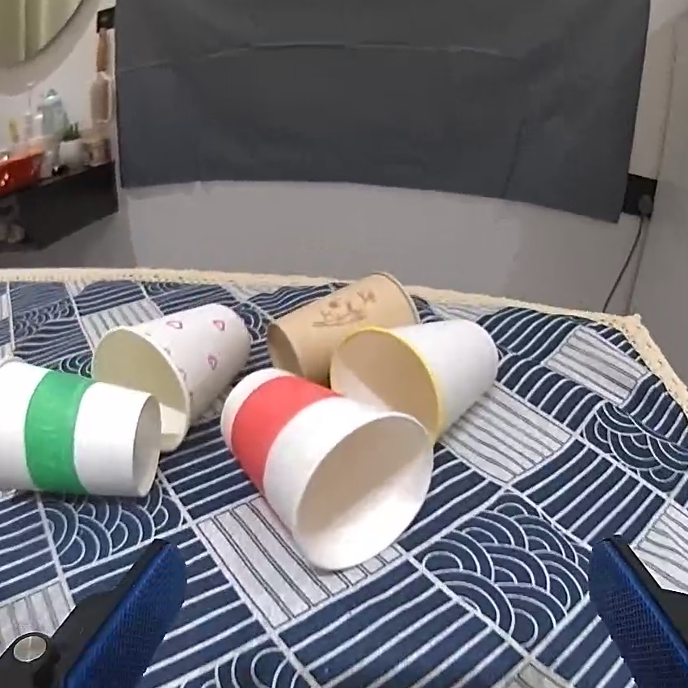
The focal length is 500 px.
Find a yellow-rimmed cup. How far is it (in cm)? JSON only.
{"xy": [430, 371], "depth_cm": 24.8}
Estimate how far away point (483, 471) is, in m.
0.276
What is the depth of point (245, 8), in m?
0.765
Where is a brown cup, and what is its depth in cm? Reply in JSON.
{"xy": [304, 337], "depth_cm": 29.8}
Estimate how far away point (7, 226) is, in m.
0.857
